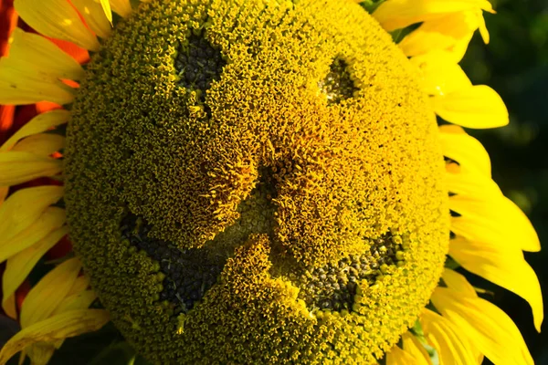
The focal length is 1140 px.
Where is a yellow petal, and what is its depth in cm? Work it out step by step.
Pixel: (500, 270)
Edges: (455, 238), (542, 299)
Size in pixels = √((542 − 455)² + (299 − 238)²) = 106 px
True size ≈ 5.6 cm
Distance = focal length × true size ÷ size in pixels = 1140 × 5.6 ÷ 106 = 60.2 cm
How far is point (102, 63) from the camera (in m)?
0.541
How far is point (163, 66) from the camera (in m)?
0.518
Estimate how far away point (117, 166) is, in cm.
52.2
